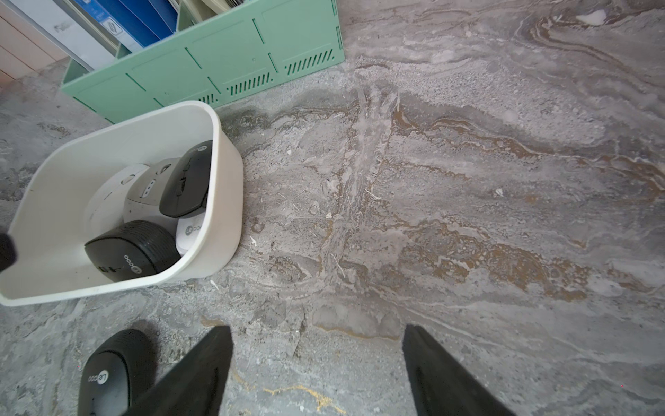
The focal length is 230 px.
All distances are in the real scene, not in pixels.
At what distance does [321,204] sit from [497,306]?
0.158 metres

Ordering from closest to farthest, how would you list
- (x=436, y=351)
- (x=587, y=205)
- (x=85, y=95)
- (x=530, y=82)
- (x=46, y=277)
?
(x=436, y=351), (x=587, y=205), (x=530, y=82), (x=46, y=277), (x=85, y=95)

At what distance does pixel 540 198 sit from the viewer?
0.601ft

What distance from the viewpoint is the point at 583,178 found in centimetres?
18.0

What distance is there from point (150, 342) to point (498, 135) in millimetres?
379

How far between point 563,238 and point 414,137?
0.134 m

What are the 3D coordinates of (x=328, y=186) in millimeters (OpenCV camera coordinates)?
(9, -17, 237)

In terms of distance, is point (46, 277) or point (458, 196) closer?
point (458, 196)

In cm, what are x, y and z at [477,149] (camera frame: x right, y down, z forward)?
(14.3, -4.7, 20.9)

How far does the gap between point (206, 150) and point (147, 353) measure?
187 millimetres

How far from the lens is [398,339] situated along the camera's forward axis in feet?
0.583

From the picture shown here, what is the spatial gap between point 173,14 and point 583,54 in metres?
0.425

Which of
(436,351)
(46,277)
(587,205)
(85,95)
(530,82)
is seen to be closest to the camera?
(436,351)

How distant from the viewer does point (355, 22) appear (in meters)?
0.307

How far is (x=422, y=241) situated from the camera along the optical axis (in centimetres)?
19.6

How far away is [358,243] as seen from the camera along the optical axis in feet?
0.688

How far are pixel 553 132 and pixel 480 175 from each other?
0.067 metres

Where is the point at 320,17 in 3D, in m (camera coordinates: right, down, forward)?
(0.002, -0.181, 0.241)

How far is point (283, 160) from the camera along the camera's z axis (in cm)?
26.2

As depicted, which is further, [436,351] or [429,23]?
[429,23]

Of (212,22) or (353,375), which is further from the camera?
(212,22)

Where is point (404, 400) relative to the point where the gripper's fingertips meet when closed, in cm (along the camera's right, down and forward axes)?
(6.0, 7.8, 6.9)

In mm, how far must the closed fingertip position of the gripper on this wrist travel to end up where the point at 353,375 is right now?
112

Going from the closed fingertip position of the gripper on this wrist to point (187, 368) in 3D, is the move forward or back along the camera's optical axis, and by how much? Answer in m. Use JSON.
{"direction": "back", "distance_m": 0.027}

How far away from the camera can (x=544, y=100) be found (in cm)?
20.7

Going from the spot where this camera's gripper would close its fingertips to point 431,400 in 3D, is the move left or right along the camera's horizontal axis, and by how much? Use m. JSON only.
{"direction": "right", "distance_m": 0.037}

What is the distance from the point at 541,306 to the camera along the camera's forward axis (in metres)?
0.162
